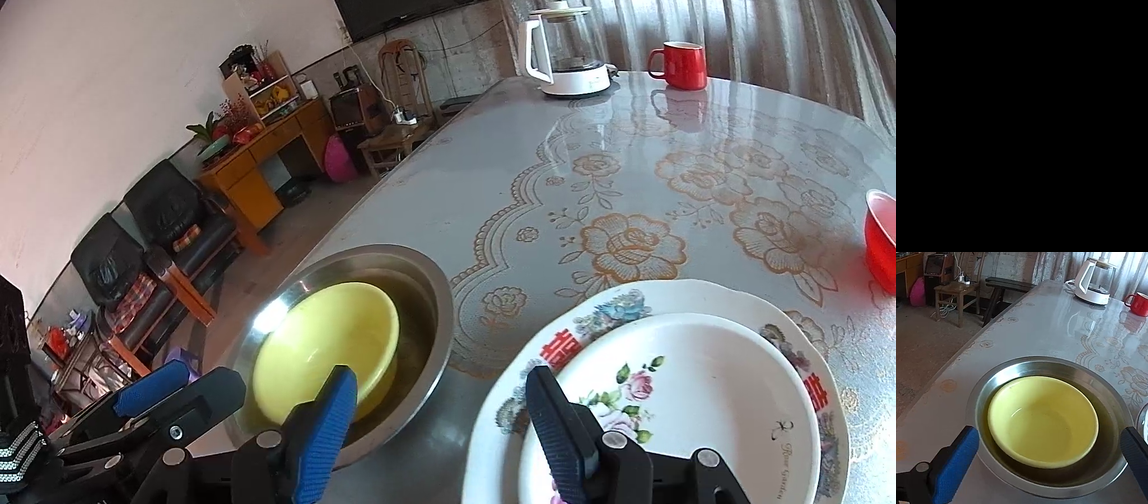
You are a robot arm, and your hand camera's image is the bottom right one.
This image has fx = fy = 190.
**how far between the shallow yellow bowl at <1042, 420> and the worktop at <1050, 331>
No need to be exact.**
25 centimeters.

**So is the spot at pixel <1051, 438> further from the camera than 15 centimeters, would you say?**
Yes.

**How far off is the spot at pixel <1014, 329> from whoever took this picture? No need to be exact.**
40 centimeters.

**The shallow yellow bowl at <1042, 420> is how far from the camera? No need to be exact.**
22 centimeters.

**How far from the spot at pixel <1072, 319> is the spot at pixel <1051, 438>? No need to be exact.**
37 centimeters.

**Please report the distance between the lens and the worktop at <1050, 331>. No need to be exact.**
41 centimeters.

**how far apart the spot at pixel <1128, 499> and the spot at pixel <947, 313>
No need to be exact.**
241 centimeters.

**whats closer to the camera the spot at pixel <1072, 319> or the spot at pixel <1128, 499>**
The spot at pixel <1128, 499>.

